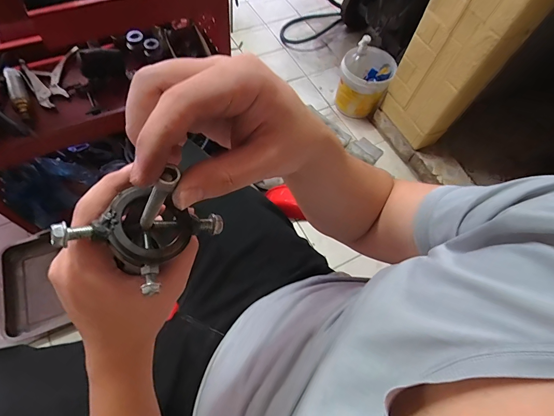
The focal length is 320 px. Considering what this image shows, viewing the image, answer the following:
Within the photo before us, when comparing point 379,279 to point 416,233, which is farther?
point 416,233

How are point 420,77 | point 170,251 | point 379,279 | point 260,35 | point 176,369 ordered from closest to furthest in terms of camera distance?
point 170,251
point 379,279
point 176,369
point 420,77
point 260,35

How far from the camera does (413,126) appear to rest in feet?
3.67

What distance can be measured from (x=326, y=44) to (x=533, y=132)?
87.3 cm

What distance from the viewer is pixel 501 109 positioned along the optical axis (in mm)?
1111

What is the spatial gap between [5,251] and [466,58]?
1.38m

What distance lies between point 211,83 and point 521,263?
214 millimetres

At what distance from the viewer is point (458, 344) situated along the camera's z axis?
0.20 meters

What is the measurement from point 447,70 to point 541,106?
514mm

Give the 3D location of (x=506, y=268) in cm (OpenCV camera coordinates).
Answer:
(14.5, 3.8, 21.3)

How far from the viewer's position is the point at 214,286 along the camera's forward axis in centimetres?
44.2

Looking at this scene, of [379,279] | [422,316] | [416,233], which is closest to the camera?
[422,316]

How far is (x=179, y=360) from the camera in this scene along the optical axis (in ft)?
1.32

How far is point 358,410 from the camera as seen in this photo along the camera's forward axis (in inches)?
7.80

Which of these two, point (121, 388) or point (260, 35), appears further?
point (260, 35)

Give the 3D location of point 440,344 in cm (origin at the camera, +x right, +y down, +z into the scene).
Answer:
(9.8, 8.2, 20.2)

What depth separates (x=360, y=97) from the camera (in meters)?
1.20

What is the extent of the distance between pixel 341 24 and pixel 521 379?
1553 millimetres

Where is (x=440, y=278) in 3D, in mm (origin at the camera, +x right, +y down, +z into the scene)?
(114, 49, 234)

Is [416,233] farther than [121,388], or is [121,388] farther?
[416,233]

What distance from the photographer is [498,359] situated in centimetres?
17.9

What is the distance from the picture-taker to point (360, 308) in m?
0.26

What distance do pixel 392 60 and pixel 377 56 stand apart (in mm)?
56
